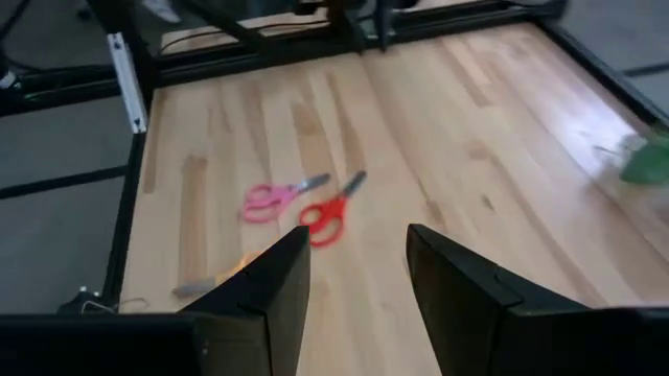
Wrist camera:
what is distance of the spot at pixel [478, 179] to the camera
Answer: 44.5 centimetres.
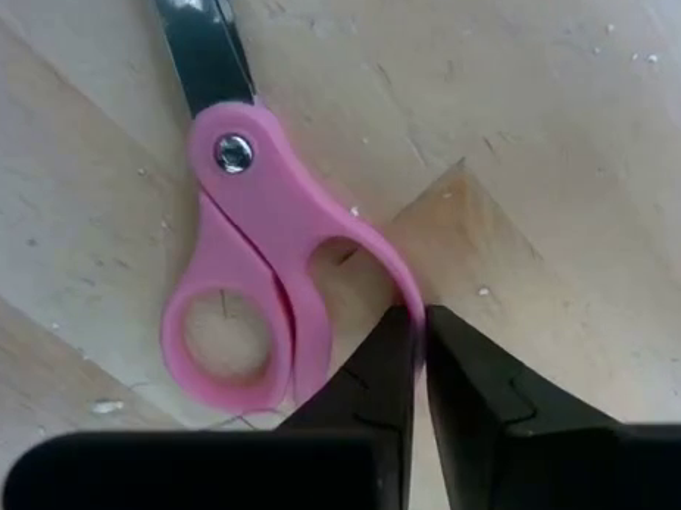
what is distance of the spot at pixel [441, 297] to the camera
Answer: 10.6 centimetres.
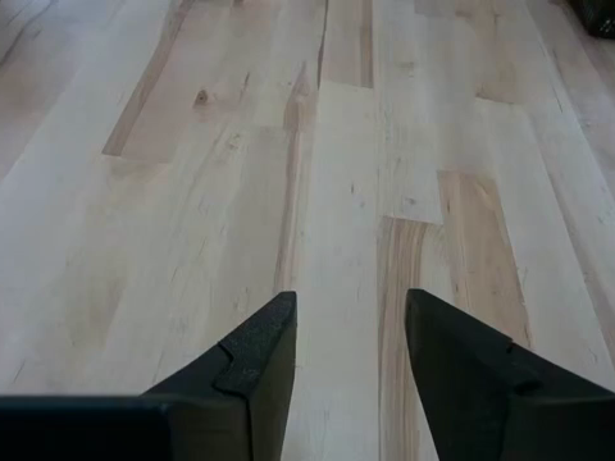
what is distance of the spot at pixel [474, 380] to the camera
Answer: 6.8 centimetres.
